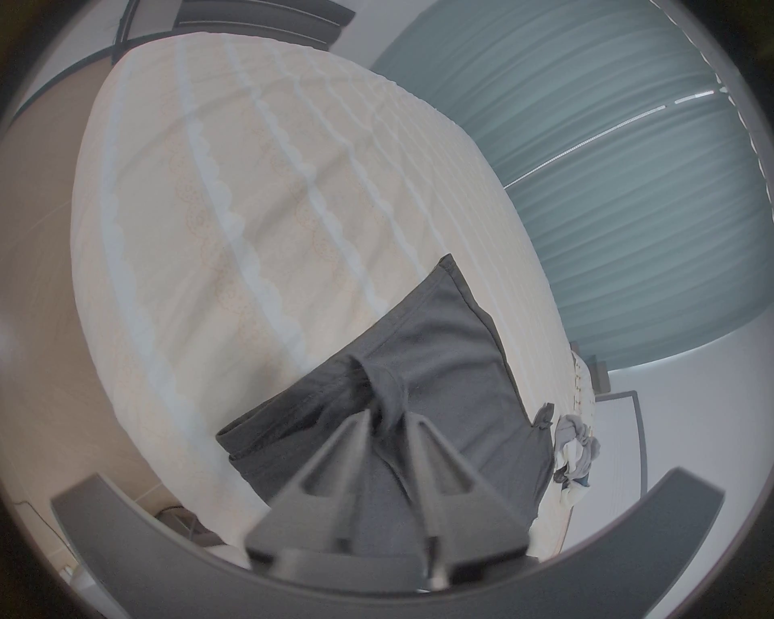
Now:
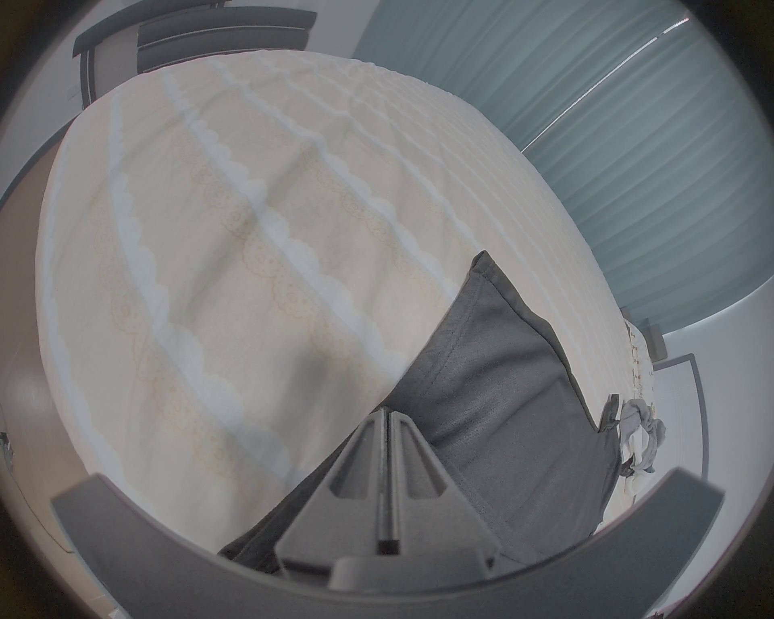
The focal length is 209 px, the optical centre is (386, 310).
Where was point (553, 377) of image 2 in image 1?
[490, 358]
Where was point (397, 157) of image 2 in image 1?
[400, 173]
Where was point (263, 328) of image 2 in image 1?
[304, 259]
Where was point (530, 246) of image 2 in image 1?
[488, 263]
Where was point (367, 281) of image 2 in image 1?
[370, 251]
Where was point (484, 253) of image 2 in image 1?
[449, 255]
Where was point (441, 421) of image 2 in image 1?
[406, 351]
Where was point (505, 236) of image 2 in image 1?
[468, 250]
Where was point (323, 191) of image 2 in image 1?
[349, 185]
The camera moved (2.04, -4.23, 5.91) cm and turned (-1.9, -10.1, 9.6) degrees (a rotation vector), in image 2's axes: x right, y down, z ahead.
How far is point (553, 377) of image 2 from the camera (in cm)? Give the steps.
Match in image 1: (490, 358)
Lens distortion: too large to triangulate
Estimated depth ≈ 17.7 cm
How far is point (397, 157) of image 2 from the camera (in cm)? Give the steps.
Match in image 1: (400, 173)
Lens distortion: too large to triangulate
Estimated depth ≈ 19.2 cm
